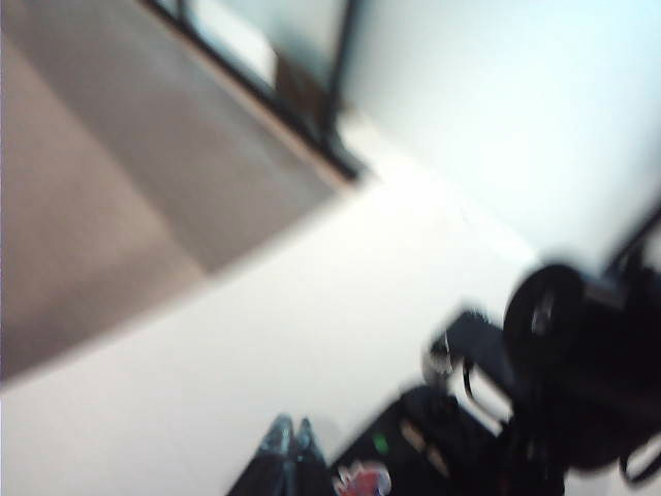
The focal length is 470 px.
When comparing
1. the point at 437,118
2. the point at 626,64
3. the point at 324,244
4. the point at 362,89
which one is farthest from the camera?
the point at 362,89

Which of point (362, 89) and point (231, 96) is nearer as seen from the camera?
point (362, 89)

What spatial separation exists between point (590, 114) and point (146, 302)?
1228 mm

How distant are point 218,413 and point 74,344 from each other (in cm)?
98.1

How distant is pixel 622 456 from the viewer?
0.252 metres

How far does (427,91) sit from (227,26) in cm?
125.3

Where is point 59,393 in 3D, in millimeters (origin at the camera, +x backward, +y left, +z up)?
(-361, 214, -110)

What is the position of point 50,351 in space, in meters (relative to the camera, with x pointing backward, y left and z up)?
(-1.149, 0.705, -0.250)

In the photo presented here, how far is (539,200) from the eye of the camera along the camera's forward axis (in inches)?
50.37

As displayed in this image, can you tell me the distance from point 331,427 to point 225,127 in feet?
5.711

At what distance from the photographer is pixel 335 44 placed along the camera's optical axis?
170.8 cm

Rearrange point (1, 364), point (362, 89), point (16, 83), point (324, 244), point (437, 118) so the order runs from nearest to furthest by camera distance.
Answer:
point (324, 244) < point (1, 364) < point (437, 118) < point (362, 89) < point (16, 83)

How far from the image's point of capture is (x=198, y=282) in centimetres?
138.8

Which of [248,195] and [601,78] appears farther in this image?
[248,195]

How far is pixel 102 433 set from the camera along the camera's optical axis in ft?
1.145

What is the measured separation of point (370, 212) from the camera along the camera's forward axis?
23.30 inches

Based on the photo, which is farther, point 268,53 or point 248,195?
point 268,53

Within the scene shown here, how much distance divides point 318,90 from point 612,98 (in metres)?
1.124

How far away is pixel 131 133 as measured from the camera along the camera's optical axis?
177.5 centimetres

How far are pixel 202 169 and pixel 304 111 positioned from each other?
544mm

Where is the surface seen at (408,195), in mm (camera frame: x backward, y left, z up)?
(-634, -94, 72)

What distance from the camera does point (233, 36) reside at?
7.234 ft

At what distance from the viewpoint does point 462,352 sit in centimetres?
32.9
